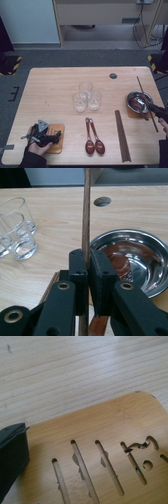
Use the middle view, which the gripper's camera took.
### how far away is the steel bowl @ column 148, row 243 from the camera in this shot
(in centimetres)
26.3 centimetres.

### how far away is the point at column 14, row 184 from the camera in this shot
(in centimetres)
152.8 centimetres.

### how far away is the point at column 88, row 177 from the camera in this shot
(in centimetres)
14.8 centimetres.

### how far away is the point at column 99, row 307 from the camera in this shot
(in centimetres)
7.8 centimetres.

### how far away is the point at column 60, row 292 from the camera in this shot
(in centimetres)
6.4 centimetres.

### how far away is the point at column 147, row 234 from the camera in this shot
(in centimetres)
26.2 centimetres.

